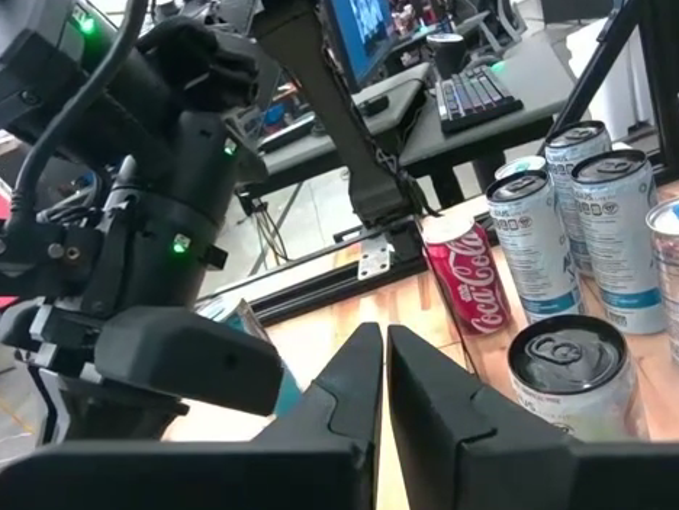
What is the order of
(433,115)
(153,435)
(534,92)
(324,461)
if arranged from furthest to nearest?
(433,115)
(534,92)
(153,435)
(324,461)

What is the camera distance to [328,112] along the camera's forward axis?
0.543 metres

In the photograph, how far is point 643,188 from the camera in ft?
1.144

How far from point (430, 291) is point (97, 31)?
51.2 centimetres

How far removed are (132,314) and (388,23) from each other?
1.365 meters

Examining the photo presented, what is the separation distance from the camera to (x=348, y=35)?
2.987 ft

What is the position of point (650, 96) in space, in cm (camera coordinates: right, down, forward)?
(37.6, -19.1, 56.4)

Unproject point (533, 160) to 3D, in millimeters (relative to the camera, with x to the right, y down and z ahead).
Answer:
(190, -92, 460)

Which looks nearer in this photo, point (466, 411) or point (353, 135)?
point (466, 411)

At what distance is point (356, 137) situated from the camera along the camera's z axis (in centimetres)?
56.1

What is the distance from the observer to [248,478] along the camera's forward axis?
1.37 inches

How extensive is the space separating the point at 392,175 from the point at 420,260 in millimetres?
145

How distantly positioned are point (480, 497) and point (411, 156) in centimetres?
93.3

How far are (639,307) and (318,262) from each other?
1.787ft

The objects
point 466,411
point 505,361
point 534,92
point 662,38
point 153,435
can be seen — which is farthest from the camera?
point 534,92

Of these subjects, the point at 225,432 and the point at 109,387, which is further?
the point at 225,432

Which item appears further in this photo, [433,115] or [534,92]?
[433,115]

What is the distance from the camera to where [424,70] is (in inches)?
52.69

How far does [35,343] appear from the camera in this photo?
24.1cm

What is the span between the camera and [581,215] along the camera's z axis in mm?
381

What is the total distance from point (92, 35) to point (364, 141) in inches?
16.20

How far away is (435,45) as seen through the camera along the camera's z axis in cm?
178.9

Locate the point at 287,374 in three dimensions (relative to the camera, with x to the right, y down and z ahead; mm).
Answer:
(-48, 110, 433)
